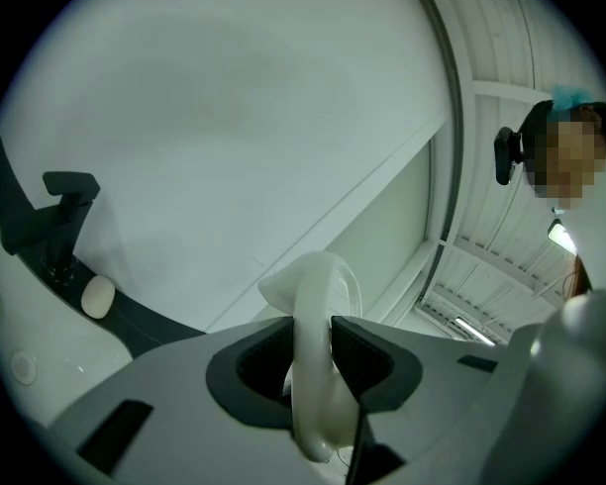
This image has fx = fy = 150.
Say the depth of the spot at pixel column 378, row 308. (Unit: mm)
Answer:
1611
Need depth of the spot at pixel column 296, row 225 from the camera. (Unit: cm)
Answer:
36.6
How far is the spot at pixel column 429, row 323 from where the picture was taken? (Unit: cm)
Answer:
351.3
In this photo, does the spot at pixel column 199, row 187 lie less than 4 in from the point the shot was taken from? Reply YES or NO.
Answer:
NO
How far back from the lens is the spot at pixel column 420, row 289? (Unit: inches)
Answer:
113.8
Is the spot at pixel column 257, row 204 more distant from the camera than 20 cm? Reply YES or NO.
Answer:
YES
